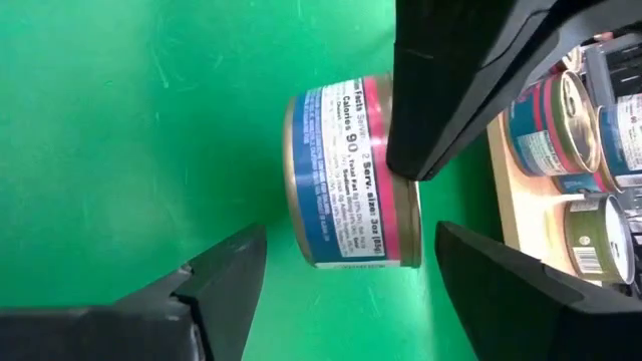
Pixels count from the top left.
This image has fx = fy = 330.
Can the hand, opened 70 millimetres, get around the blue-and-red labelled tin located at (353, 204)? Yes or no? yes
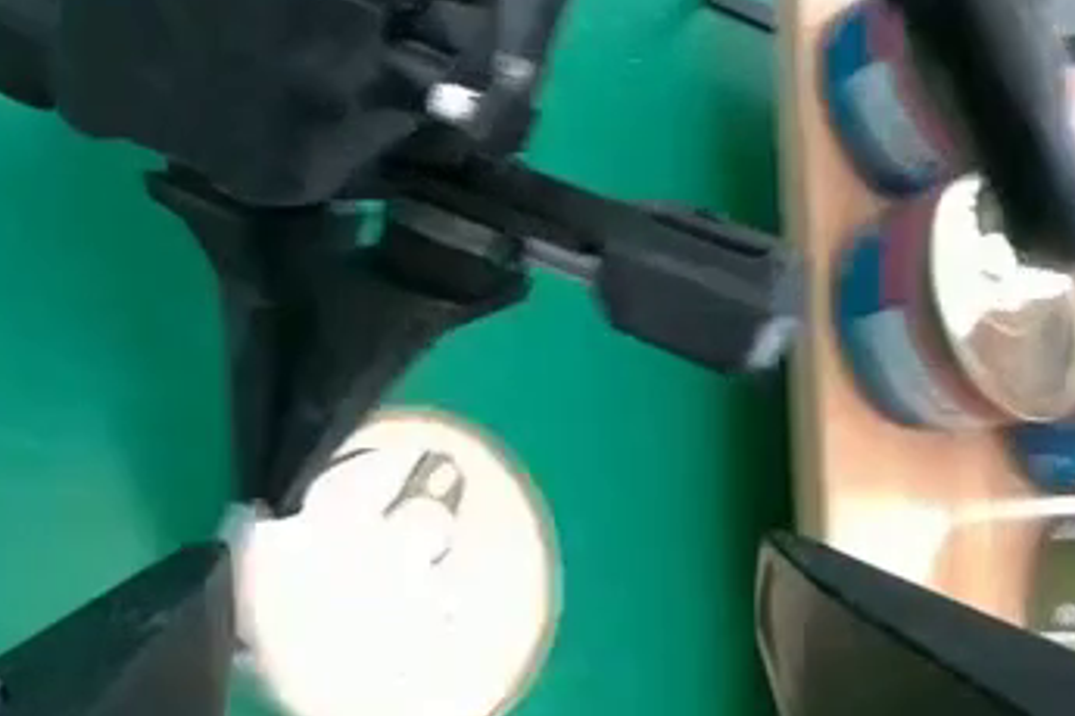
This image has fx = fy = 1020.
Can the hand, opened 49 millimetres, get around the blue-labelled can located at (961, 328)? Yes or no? no
